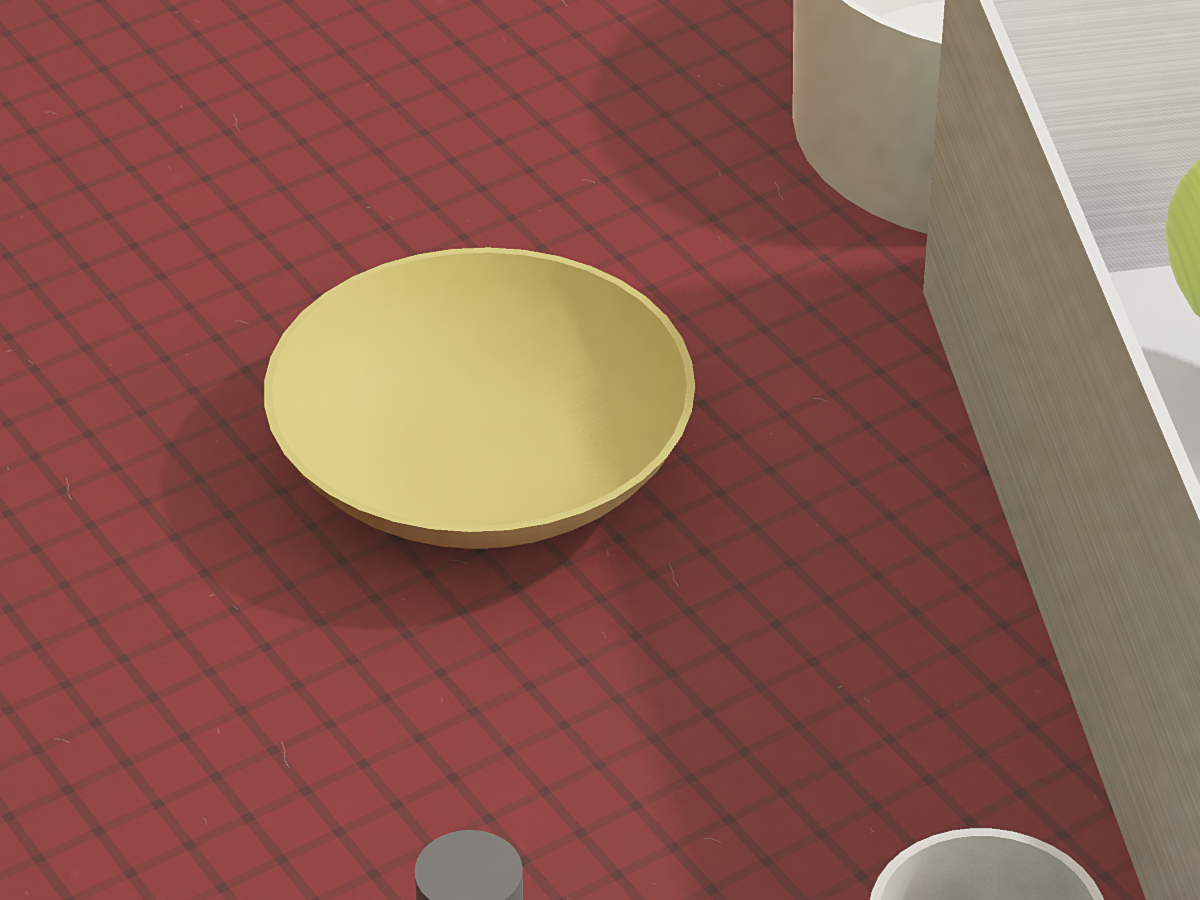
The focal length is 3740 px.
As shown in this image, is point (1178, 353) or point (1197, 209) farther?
point (1178, 353)

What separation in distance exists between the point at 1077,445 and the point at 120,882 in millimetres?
350

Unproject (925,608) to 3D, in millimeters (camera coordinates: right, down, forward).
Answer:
(116, 56, 1332)

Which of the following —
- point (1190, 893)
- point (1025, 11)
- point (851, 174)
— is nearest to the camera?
point (1190, 893)

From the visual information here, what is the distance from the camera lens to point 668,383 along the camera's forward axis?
1379 millimetres

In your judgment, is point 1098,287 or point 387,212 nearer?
point 1098,287

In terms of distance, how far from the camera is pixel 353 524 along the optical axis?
136.4cm

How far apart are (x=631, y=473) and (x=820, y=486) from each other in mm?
72

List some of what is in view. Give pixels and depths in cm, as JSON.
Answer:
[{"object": "bowl", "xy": [479, 395], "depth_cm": 141.1}]

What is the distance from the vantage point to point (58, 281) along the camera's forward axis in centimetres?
146.7

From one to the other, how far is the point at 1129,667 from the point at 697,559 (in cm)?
19.3

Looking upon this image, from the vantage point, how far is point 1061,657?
130.7 centimetres

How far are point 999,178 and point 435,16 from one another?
363 millimetres

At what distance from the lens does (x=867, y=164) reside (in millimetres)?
1484

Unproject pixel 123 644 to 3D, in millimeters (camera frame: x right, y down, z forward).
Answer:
(-168, 69, 1319)

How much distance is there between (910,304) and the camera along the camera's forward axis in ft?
4.778

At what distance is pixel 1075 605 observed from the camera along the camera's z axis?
50.35 inches

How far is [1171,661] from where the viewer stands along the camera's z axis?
45.92 inches
